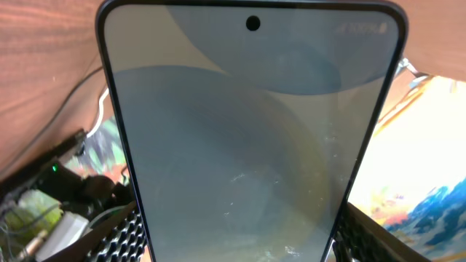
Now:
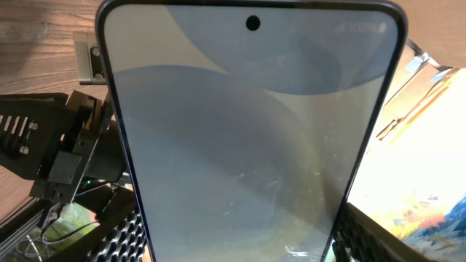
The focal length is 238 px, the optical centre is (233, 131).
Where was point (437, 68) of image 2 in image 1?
[415, 74]
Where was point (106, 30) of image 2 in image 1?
on the gripper
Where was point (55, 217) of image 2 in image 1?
[13, 204]
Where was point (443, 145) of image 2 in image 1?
[413, 148]
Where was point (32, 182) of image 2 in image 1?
out of view
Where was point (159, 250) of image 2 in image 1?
moved
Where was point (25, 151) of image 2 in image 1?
out of view
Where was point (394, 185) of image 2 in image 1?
[366, 183]
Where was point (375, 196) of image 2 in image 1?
hidden
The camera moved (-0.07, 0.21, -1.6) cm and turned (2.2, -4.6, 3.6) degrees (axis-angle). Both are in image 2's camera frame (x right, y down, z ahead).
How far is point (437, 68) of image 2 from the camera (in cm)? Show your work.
Match in image 1: (415, 74)
Lens distortion: small
With the camera's turn undone = (415, 74) rotated by (-2.2, 4.6, -3.6) degrees = (441, 68)
Disparity in x = 441 - 437 = 4 px, too small to triangulate
Estimated depth: about 88.9 cm
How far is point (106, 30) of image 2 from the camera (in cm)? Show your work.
Match in image 1: it moves with the camera, so can't triangulate
Estimated depth: about 5.8 cm
